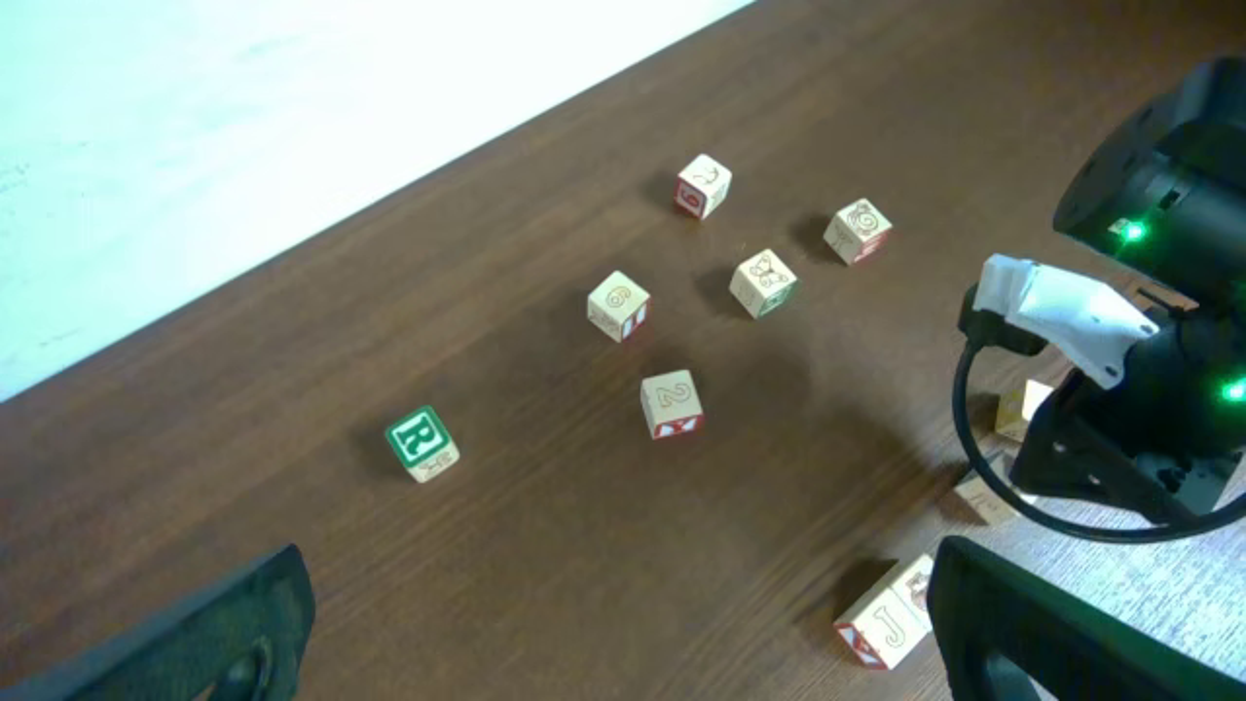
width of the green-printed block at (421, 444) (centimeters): 3.0
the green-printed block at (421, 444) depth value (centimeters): 37.0
